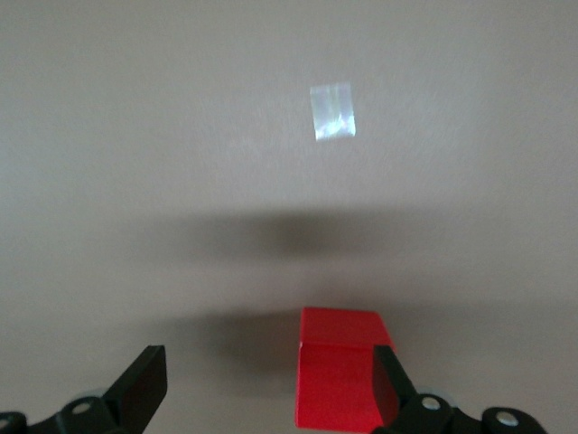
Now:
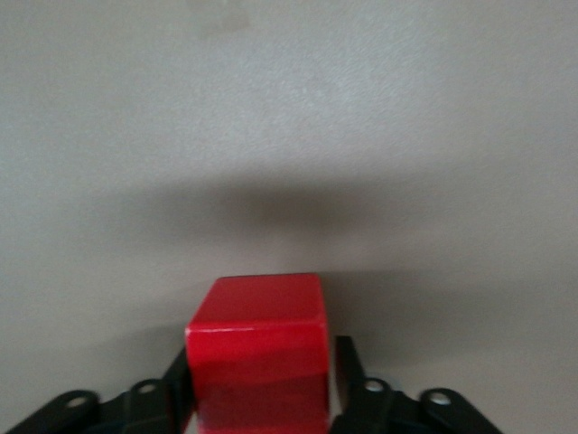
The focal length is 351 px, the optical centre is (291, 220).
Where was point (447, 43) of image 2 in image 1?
[490, 162]
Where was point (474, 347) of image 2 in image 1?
[490, 385]
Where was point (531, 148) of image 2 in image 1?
[545, 241]
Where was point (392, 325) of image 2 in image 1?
[429, 359]
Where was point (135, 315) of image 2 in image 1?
[236, 327]
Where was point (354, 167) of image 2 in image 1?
[414, 239]
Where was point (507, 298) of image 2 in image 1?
[519, 350]
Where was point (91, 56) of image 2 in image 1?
[240, 142]
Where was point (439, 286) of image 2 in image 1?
[467, 333]
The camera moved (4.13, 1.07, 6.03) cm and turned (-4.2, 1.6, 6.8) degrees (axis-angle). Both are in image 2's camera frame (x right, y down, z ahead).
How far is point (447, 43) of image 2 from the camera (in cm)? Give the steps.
Same point in image 1: (490, 162)
Lens distortion: small
With the camera's turn undone = (490, 162) rotated by (4.2, -1.6, -6.8) degrees = (471, 114)
Shift in y = 114 - 43 = 71 px
Pixels from centre = 114 - 220 = -106 px
Depth = (focal length * move down - pixels from centre * move ahead) / shift = (351 * 1.07 - (-106) * 6.03) / 71 = (375.57 - (-639.18)) / 71 = 1014.75 / 71 = 14.3 cm
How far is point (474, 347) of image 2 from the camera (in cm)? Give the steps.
Same point in image 1: (490, 385)
Lens distortion: small
With the camera's turn undone = (490, 385) rotated by (4.2, -1.6, -6.8) degrees = (488, 330)
Shift in y = 330 - 347 = -17 px
Pixels from centre = 330 - 220 = 110 px
Depth = (focal length * move down - pixels from centre * move ahead) / shift = (351 * 1.07 - 110 * 6.03) / (-17) = (375.57 - 663.3) / (-17) = -287.73 / (-17) = 16.9 cm
